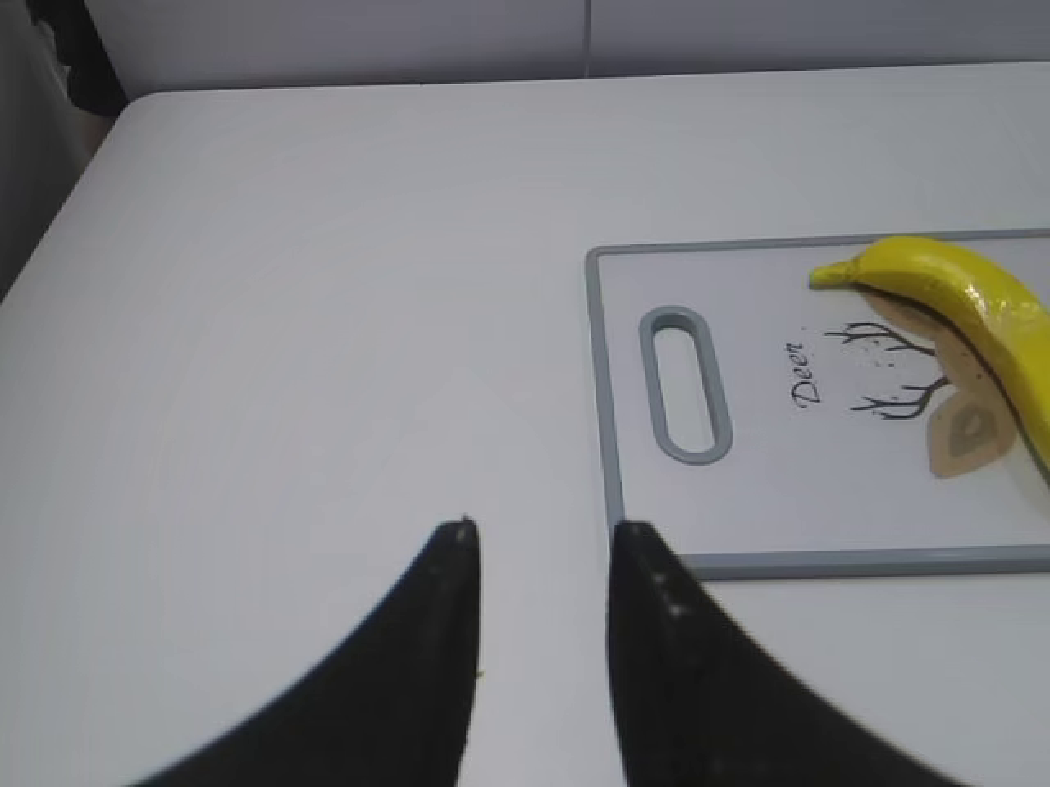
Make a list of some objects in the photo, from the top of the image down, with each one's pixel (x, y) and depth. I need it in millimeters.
- yellow banana: [1004, 322]; 418 mm
- white cutting board: [855, 450]; 405 mm

